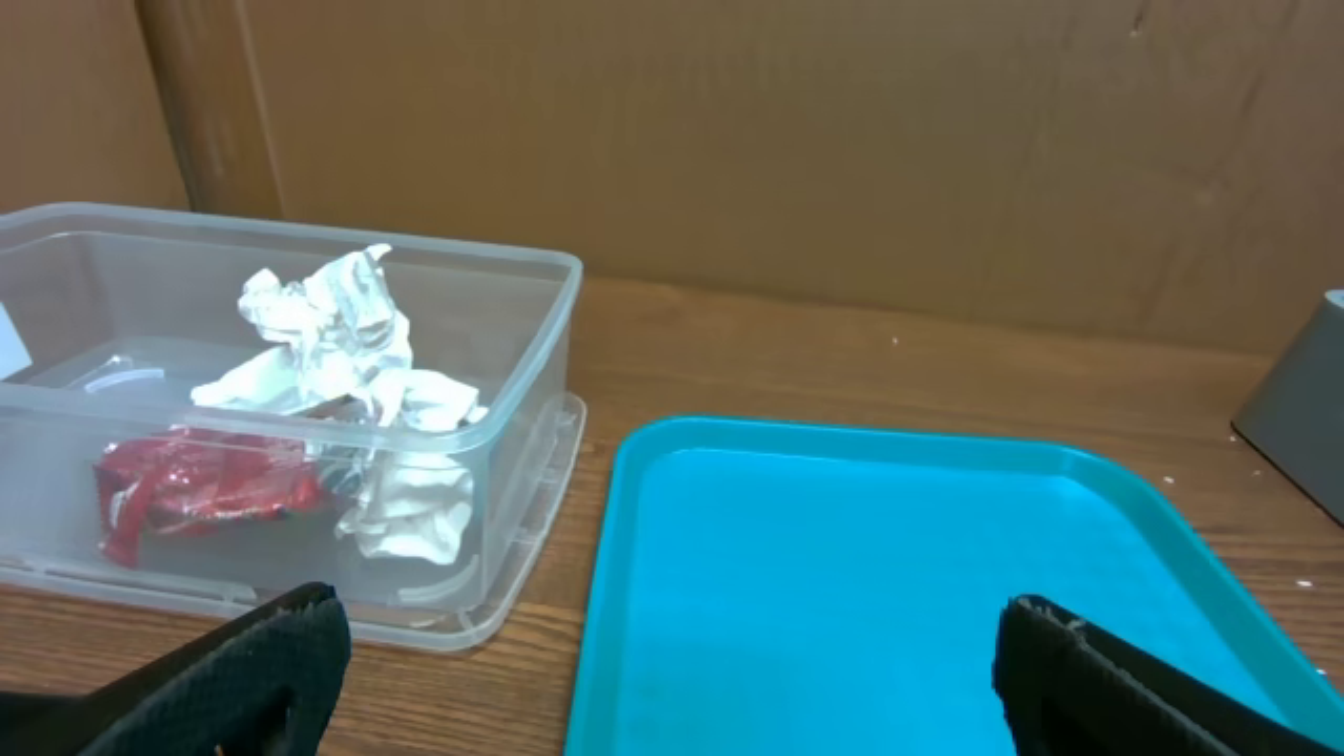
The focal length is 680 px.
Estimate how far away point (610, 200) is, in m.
0.585
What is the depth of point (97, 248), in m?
0.402
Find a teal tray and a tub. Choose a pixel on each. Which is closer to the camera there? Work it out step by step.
Teal tray: at (883, 589), depth ≈ 32.5 cm
Tub: at (526, 400), depth ≈ 26.7 cm
Comparison: 26.7 < 32.5
Answer: tub
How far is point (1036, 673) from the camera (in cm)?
8.6
